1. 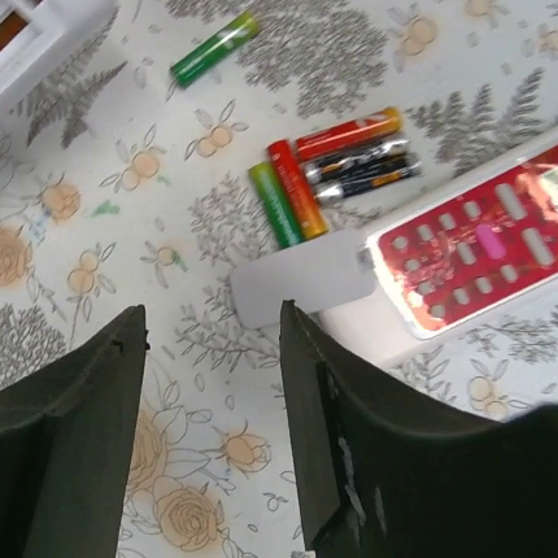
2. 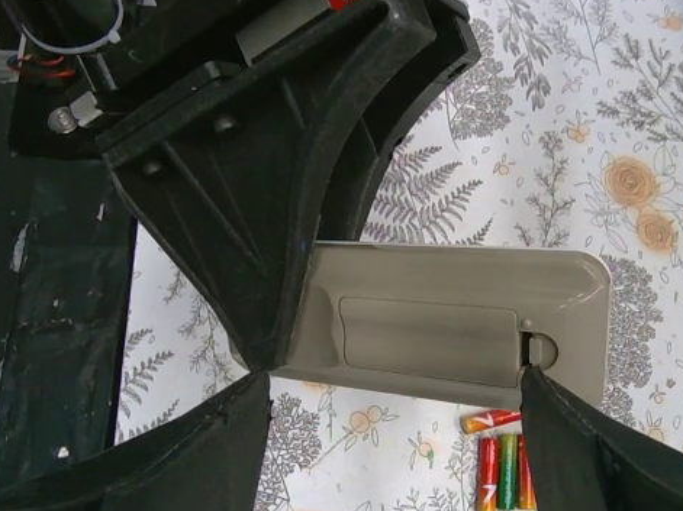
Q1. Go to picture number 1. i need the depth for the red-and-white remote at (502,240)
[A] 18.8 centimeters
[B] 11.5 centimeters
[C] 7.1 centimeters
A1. [A] 18.8 centimeters

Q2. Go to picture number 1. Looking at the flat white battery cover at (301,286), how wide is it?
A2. 2.8 centimeters

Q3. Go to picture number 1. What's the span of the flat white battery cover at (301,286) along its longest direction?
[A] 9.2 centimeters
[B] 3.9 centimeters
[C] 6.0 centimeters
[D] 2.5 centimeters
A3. [C] 6.0 centimeters

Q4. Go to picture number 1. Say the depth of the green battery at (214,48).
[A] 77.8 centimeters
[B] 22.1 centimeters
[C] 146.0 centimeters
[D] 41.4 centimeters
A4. [B] 22.1 centimeters

